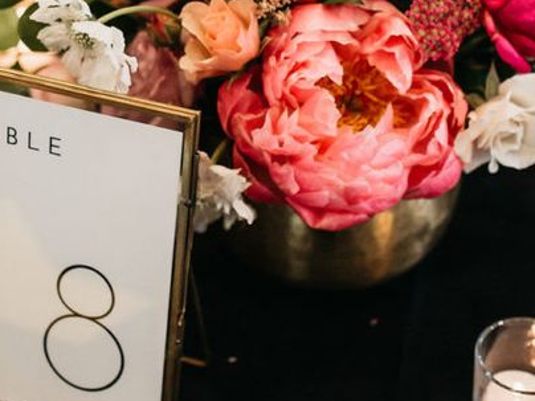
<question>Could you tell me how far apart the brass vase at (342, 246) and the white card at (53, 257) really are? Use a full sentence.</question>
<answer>Measured in 3D, the distance from the brass vase at (342, 246) to the white card at (53, 257) is 6.4 inches.</answer>
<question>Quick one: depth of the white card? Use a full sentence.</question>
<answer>In camera coordinates, the white card has a depth of 44.1 inches.</answer>
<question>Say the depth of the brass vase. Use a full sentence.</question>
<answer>In camera coordinates, the brass vase has a depth of 46.0 inches.</answer>
